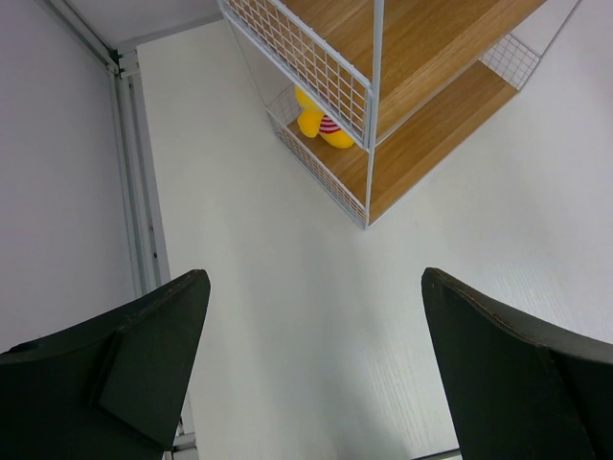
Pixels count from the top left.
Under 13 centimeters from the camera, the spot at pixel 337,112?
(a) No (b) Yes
(a) No
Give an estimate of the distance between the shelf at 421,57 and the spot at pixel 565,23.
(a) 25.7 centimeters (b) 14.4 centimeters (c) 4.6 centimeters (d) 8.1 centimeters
(a) 25.7 centimeters
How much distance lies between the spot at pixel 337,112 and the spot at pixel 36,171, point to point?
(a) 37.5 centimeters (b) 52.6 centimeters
(a) 37.5 centimeters
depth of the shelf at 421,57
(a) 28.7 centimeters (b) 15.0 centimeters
(a) 28.7 centimeters
